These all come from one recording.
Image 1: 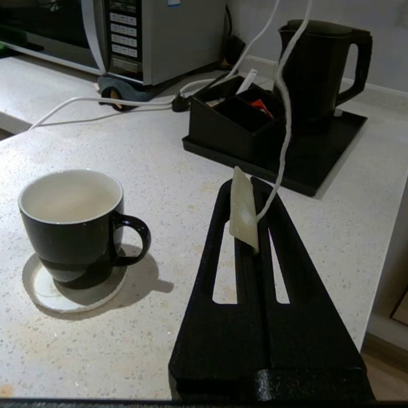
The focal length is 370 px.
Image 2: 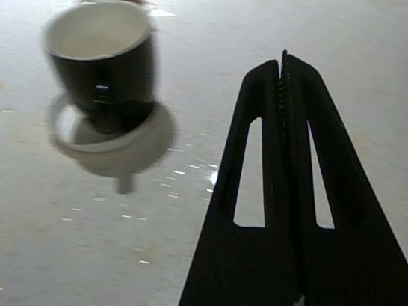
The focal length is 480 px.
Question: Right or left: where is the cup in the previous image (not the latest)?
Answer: Left.

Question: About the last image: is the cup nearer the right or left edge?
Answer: Left.

